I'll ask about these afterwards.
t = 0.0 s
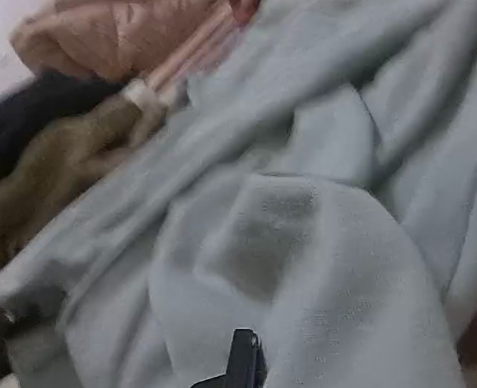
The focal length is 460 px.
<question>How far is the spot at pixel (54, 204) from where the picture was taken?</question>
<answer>Approximately 381 mm.</answer>
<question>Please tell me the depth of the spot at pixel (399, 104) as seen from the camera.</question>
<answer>Approximately 171 mm.</answer>
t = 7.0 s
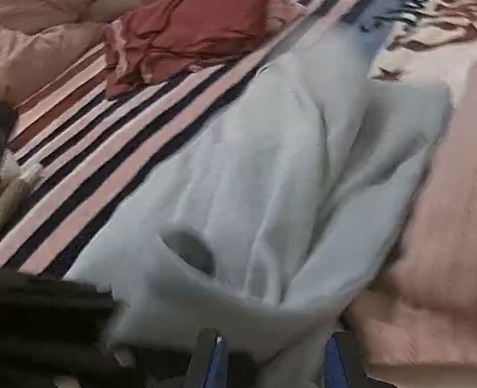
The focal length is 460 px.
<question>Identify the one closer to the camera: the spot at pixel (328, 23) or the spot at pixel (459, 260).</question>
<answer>The spot at pixel (459, 260).</answer>
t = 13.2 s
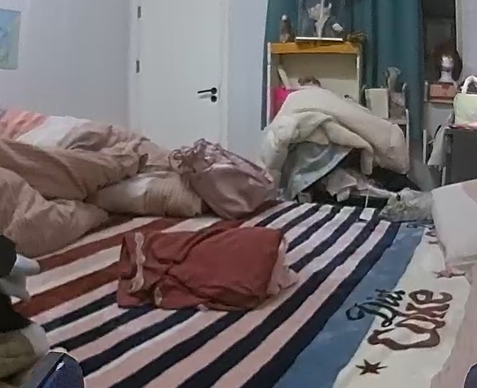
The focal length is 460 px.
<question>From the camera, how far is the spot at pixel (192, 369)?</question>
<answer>Approximately 534 mm.</answer>
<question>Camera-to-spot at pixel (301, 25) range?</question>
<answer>Approximately 3029 mm.</answer>
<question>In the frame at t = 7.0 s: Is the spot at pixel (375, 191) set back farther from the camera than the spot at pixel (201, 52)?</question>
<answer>No.</answer>
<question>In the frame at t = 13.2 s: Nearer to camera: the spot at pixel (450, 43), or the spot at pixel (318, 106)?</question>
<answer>The spot at pixel (318, 106).</answer>
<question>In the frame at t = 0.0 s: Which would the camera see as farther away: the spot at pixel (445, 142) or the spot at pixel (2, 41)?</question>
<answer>The spot at pixel (2, 41).</answer>
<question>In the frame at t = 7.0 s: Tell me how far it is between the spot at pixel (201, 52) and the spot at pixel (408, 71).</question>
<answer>Approximately 318 mm.</answer>
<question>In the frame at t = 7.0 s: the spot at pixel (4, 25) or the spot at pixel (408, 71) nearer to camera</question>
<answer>The spot at pixel (408, 71).</answer>
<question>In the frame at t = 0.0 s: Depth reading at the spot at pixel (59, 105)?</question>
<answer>Approximately 437 mm.</answer>
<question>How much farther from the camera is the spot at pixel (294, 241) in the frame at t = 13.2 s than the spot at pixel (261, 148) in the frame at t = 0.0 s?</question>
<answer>884 mm.</answer>
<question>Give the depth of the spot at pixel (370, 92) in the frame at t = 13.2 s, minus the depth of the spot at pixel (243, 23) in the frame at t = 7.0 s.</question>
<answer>2245 mm.</answer>
